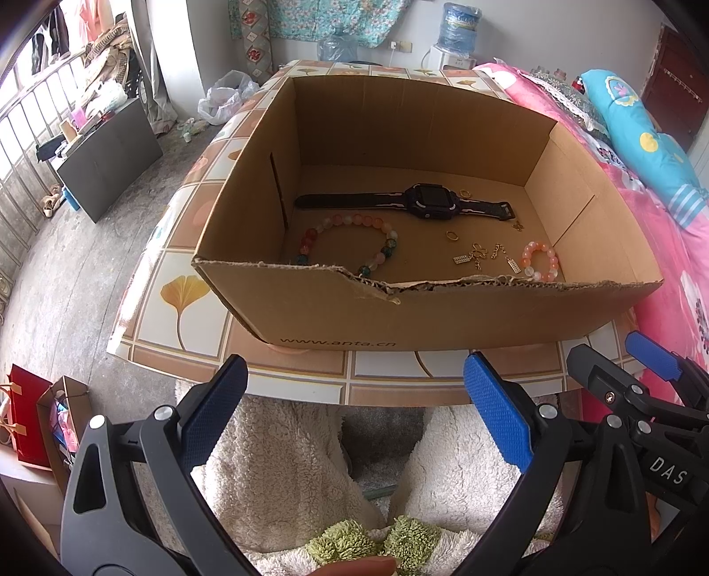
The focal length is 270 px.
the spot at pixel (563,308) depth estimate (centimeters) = 12
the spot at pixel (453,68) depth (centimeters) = 132
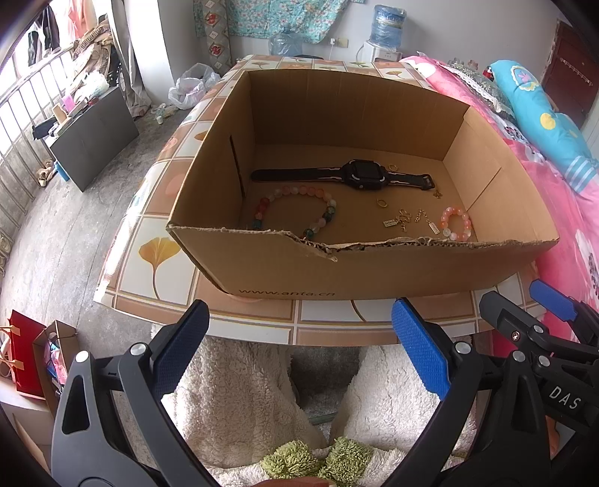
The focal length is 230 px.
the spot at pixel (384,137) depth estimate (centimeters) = 29
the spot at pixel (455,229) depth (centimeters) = 24
